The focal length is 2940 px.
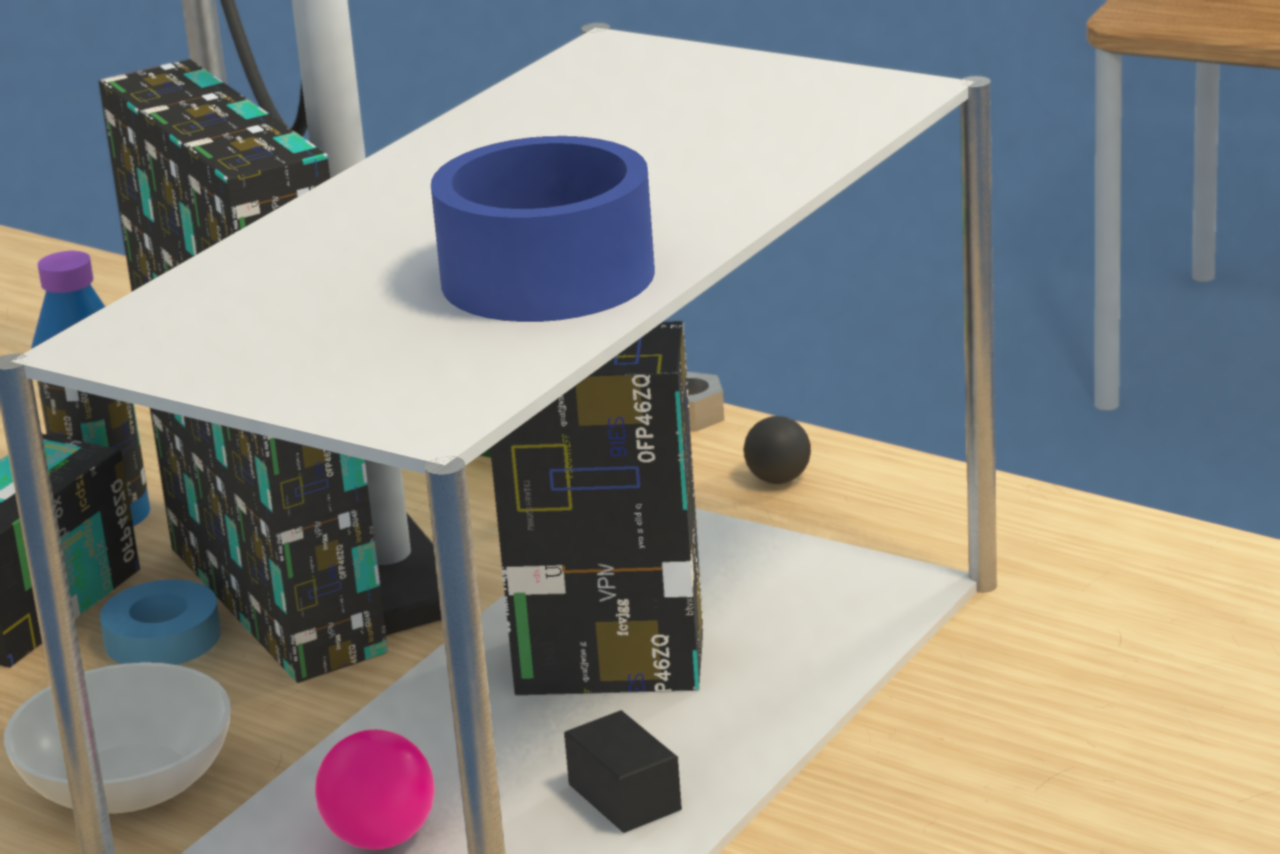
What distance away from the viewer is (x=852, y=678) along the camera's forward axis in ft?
4.965

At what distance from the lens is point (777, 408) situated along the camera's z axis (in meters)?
3.422

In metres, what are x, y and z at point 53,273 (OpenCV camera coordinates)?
(-0.331, -0.087, 1.661)

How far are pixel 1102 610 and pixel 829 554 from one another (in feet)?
0.515

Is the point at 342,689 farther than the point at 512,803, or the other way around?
the point at 342,689

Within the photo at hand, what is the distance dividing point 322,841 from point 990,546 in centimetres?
40.5

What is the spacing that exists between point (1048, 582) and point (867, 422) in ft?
5.829

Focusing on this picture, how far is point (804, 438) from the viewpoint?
1.709 metres

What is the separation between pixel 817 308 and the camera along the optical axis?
3666 mm

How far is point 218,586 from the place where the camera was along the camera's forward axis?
1636 millimetres

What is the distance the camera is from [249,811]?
4.724 feet

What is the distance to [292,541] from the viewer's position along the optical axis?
152.3 centimetres

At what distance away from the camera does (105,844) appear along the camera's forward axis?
1349mm

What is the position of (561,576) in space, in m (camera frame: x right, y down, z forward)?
(-0.040, 0.076, 1.486)

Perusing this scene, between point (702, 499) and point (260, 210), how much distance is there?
0.380 m

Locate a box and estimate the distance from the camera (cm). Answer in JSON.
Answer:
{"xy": [604, 531], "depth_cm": 147.3}

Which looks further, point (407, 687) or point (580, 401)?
point (407, 687)
